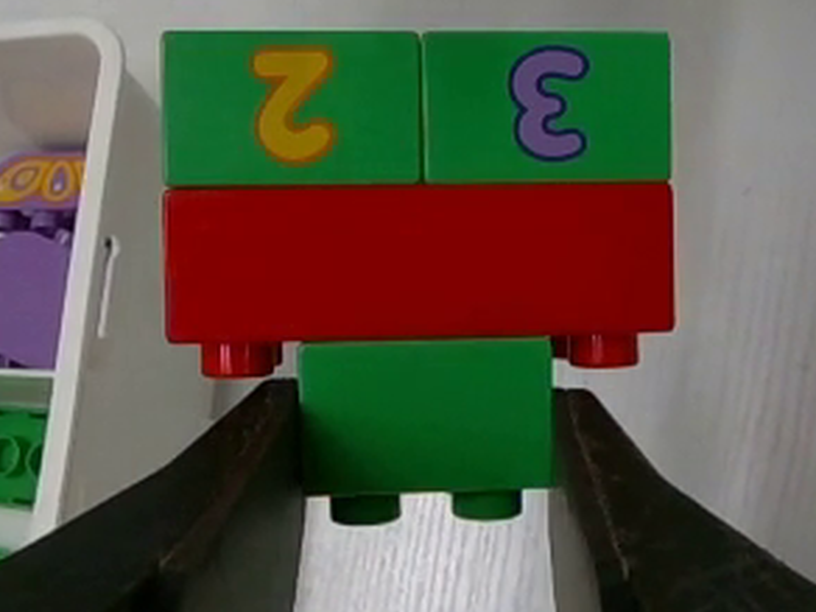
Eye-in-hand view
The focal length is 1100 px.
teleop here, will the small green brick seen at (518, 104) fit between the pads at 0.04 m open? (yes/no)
yes
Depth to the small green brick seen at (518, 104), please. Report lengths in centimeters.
13.7
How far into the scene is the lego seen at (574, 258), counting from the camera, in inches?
5.4
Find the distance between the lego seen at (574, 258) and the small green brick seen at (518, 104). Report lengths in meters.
0.020
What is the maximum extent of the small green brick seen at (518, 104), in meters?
0.031
